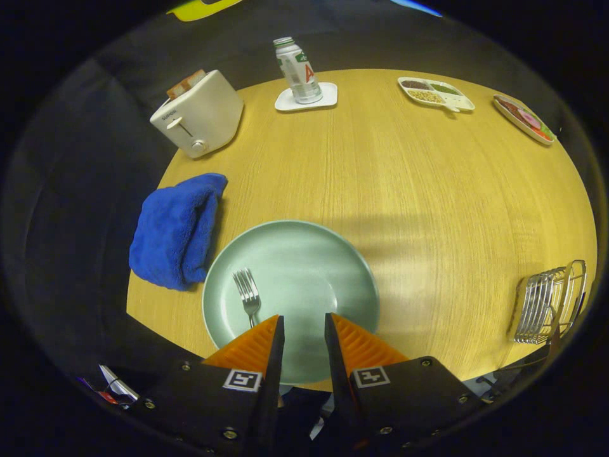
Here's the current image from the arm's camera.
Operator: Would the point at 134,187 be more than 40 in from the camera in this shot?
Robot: No
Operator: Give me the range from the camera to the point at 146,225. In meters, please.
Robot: 0.257 m
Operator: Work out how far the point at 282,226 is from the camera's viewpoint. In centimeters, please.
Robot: 22.8 cm
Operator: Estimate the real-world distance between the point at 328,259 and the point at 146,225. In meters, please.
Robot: 0.278 m
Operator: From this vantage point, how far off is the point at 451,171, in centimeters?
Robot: 23.0 cm
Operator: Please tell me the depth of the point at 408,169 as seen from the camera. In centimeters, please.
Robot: 24.9 cm
